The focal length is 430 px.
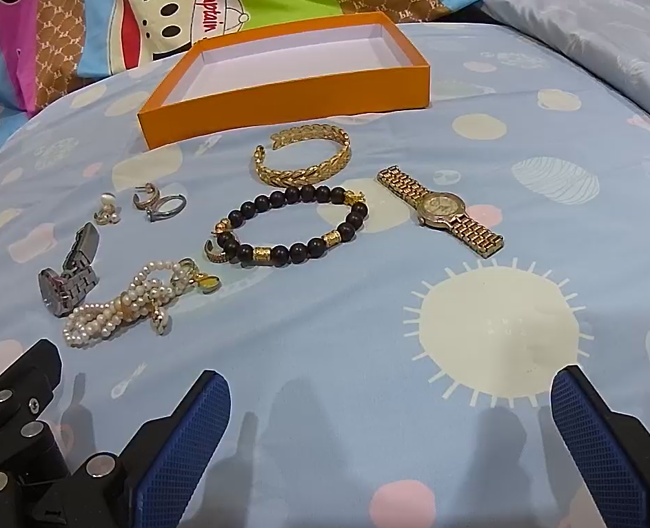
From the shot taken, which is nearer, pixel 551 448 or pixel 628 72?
pixel 551 448

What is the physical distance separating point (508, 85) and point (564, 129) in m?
0.080

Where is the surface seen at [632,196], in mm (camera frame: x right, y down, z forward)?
(163, -37, 183)

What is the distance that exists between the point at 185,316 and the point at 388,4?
1.708 feet

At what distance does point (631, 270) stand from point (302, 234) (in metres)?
0.151

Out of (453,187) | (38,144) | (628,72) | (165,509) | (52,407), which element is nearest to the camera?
(165,509)

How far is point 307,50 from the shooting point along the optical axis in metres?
0.407

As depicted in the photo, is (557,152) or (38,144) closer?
(557,152)

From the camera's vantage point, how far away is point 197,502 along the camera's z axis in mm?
118

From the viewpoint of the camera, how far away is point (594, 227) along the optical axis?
17.3 centimetres

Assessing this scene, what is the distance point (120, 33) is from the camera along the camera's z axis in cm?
52.0

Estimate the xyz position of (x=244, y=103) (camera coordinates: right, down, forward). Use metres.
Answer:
(-0.056, -0.106, 0.269)

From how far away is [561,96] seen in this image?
276 mm

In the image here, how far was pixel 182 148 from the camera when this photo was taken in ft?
0.910

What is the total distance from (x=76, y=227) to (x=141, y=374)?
0.136 meters

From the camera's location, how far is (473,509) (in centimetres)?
10.3

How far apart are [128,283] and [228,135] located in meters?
0.129

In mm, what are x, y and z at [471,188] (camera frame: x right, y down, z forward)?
(74, -38, 204)

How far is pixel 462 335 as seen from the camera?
0.480 feet

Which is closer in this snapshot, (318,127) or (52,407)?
(52,407)

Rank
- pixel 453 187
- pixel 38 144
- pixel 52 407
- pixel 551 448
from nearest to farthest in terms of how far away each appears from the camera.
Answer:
pixel 551 448, pixel 52 407, pixel 453 187, pixel 38 144

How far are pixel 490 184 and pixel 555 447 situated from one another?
139 millimetres

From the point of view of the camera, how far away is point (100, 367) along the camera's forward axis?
6.35 inches
